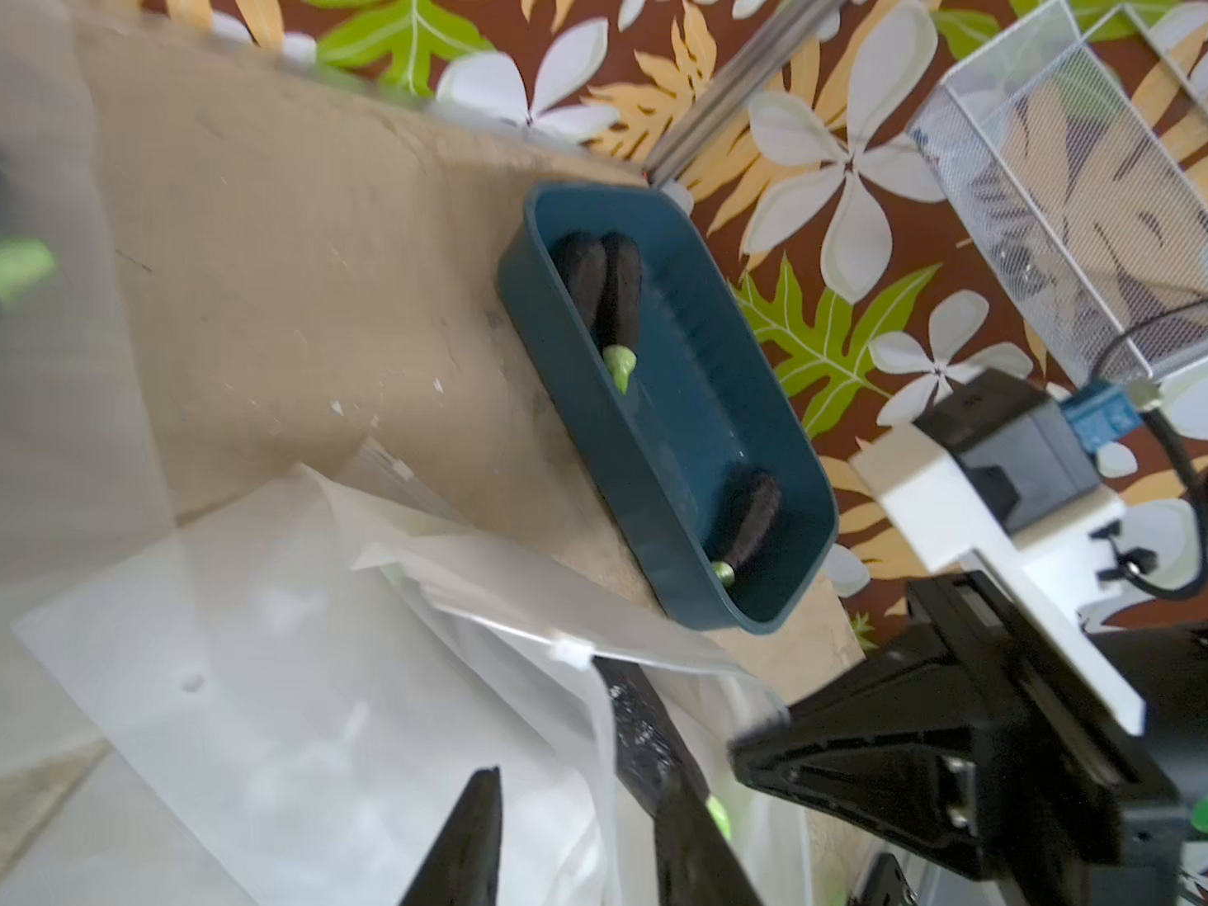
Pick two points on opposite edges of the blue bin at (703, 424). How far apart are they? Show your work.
True span ≈ 35.1 cm
Edges: (558, 184), (783, 619)
Span in pixels = √((783 - 558)² + (619 - 184)²) = 490 px
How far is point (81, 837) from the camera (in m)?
0.198
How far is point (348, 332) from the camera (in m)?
0.340
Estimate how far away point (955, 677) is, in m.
0.174
